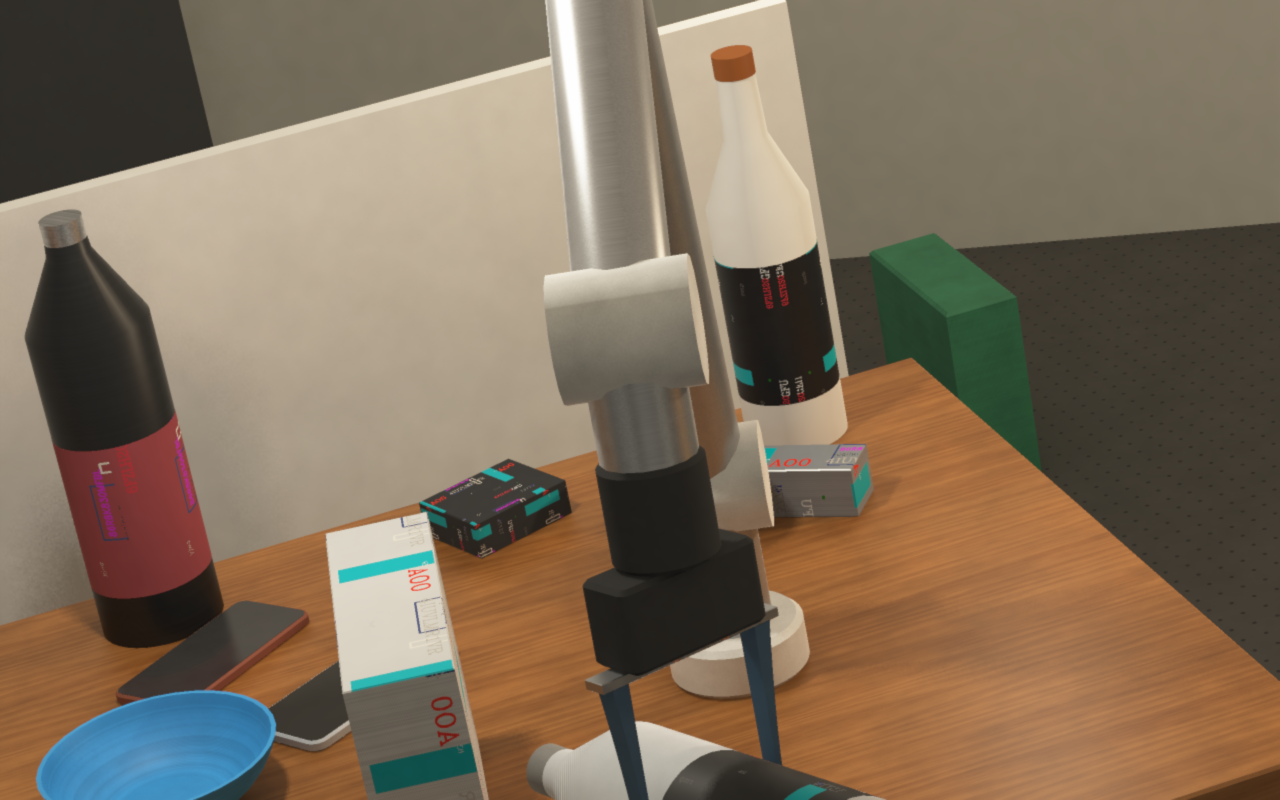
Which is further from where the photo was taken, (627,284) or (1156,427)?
(1156,427)

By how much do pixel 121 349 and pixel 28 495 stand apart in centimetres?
39.1

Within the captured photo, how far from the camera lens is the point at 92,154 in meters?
3.508

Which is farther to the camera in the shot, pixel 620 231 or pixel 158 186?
pixel 158 186

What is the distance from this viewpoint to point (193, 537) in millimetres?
2461

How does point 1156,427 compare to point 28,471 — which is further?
point 1156,427

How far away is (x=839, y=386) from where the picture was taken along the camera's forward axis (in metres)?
2.583

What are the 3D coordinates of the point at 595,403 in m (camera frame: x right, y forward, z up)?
(-0.023, 1.826, -0.002)

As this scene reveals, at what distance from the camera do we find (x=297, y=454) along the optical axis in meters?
2.797

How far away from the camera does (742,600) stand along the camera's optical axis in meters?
1.877

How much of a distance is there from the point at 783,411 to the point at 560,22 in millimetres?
699

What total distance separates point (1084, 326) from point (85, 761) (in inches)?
94.63

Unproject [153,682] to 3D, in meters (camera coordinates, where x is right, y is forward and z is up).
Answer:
(-0.334, 2.399, -0.194)

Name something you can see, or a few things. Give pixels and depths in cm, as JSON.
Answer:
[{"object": "box", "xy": [402, 664], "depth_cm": 200.8}, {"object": "phone", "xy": [217, 651], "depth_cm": 242.5}]

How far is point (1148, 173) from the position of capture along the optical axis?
15.348 feet

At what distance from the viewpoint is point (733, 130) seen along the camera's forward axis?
249.8 cm

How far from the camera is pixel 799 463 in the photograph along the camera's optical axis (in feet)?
8.096

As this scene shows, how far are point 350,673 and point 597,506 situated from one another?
564 mm
